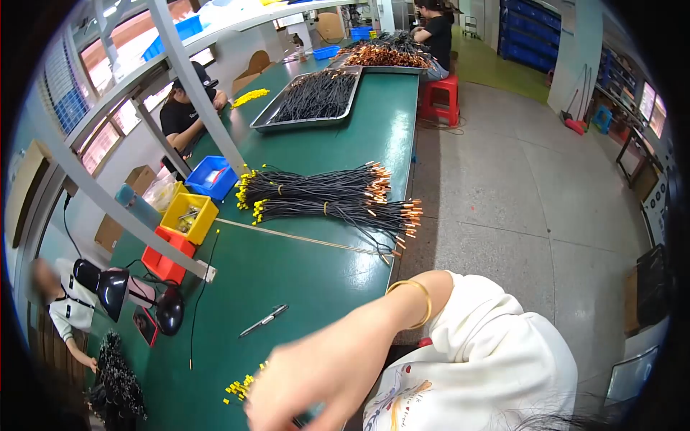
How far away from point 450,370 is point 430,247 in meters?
1.078

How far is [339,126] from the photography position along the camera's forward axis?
692 millimetres

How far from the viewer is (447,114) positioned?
180.9 cm

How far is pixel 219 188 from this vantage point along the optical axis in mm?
620

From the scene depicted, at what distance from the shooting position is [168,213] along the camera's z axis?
0.561m

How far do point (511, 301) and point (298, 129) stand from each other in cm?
74.5

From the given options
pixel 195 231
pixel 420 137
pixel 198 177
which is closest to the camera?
pixel 195 231

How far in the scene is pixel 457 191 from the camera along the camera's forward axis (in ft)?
4.443

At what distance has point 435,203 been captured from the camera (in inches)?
53.49

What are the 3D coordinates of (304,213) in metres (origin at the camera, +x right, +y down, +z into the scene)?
(-0.090, -0.017, 0.508)

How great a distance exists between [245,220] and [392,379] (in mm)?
520

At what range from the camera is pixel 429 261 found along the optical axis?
116.2 centimetres

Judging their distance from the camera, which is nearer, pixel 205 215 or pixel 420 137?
pixel 205 215

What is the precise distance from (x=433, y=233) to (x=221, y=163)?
1155 millimetres

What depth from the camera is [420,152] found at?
1.594m

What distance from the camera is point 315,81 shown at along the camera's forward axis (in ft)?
2.638

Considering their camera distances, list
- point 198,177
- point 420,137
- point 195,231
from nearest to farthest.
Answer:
point 195,231, point 198,177, point 420,137

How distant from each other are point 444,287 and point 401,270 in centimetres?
96.3

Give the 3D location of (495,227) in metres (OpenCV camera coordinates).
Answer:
(0.993, 0.040, 1.199)

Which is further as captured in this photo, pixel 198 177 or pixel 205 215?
pixel 198 177

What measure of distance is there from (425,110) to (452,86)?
35.5 cm

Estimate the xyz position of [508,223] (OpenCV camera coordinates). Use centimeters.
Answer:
(112.9, 1.1, 121.5)
